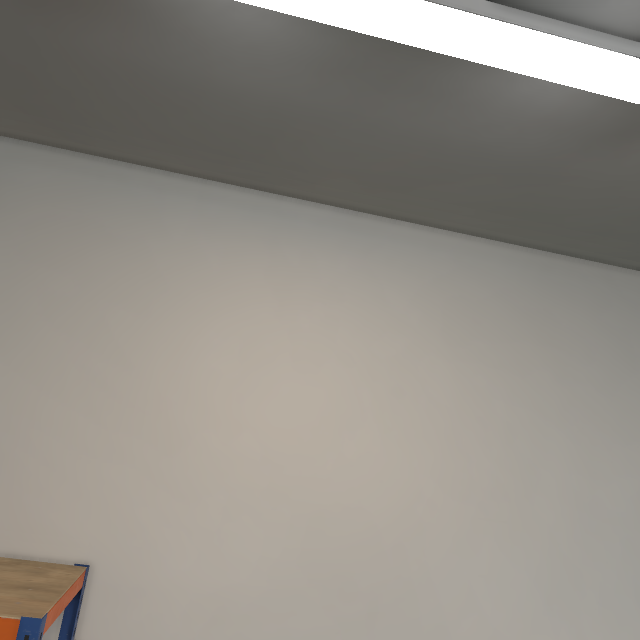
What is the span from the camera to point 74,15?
3.711 ft

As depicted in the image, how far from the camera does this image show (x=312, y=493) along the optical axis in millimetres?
1681

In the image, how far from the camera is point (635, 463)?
6.133ft

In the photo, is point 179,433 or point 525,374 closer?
point 179,433

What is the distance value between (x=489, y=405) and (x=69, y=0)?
1.470 meters

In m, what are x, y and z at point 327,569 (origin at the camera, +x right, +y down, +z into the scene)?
(0.021, 0.685, 1.653)

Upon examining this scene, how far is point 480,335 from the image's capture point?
185.3 cm

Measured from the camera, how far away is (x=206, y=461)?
5.402 feet

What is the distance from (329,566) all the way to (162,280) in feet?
3.026

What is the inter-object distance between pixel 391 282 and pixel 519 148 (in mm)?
595

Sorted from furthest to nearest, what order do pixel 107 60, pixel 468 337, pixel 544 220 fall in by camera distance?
pixel 468 337
pixel 544 220
pixel 107 60

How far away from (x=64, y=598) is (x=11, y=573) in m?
0.178

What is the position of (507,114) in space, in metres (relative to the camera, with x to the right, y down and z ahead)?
(0.384, -0.421, 1.235)

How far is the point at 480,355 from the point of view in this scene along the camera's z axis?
72.50 inches

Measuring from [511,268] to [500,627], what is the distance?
3.476 ft

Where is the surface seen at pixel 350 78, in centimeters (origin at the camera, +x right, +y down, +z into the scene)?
(6.0, -47.9, 119.5)

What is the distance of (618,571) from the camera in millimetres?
1799

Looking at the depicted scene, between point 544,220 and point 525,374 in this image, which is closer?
point 544,220

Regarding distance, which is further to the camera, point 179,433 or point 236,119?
point 179,433

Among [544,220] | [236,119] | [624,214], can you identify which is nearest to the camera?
[236,119]

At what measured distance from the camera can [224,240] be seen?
1.763 m

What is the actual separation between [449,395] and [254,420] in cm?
58.5

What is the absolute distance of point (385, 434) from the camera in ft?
5.731
